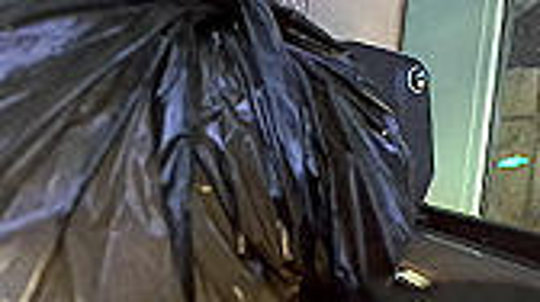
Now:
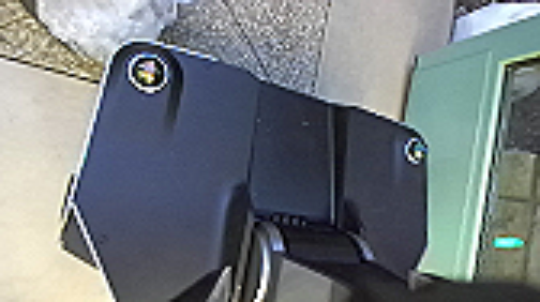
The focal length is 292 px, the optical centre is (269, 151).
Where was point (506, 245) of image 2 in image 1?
[511, 164]
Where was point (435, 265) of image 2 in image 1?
[442, 192]
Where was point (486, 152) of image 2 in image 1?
[490, 75]
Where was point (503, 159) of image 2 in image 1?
[505, 79]
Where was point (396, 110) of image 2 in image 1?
[394, 40]
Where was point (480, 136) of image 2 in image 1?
[483, 58]
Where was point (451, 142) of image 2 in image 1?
[453, 69]
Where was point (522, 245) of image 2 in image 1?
[527, 162]
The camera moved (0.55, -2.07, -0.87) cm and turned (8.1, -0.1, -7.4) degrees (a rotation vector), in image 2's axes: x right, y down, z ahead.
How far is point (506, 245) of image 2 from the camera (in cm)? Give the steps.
Same point in image 1: (511, 164)
Lens distortion: small
With the camera's turn undone = (511, 164) rotated by (-8.1, 0.1, 7.4) degrees = (511, 238)
Parallax in y = 238 - 245 = -7 px, too small to triangulate
Depth: about 74.4 cm
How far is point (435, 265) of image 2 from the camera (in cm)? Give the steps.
Same point in image 1: (442, 192)
Lens distortion: small
With the camera's turn undone = (442, 192) rotated by (-8.1, 0.1, 7.4) degrees = (439, 258)
Parallax in y = 258 - 265 = -7 px, too small to triangulate
Depth: about 76.1 cm
